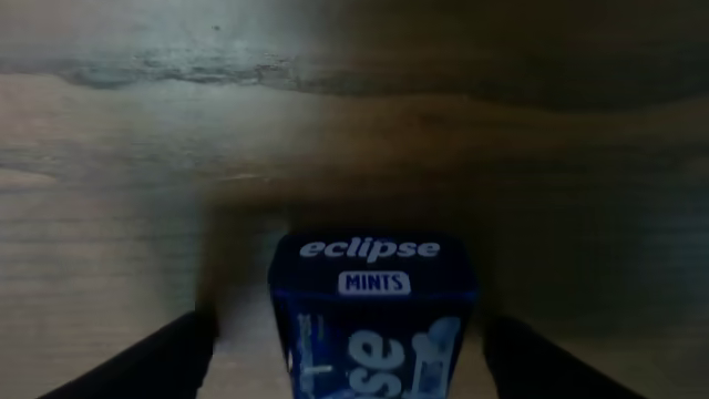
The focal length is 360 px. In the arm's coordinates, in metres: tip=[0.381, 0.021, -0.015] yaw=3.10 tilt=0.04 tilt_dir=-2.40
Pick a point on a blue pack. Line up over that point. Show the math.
Blue pack: pixel (374, 288)
Spot straight below the gripper: (353, 314)
Offset right in the picture ~ 0.003 m
Offset up in the picture ~ 0.028 m
Picture right, in the arm's axes = (cos(yaw), sin(yaw)) = (cos(3.10), sin(3.10)) = (-0.999, 0.042)
Picture up, in the arm's axes = (-sin(yaw), cos(yaw)) = (-0.042, -0.999)
Move = offset right * picture right + offset up * picture up = 0.003 * (-0.999, 0.042) + 0.028 * (-0.042, -0.999) = (-0.004, -0.028) m
Target = tip + move = (0.381, 0.021) + (-0.004, -0.028) = (0.377, -0.007) m
Distance to move = sqrt((-0.004)**2 + (-0.028)**2) = 0.028 m
Lined up already (within 0.02 m)? 0.028 >= 0.02, so no
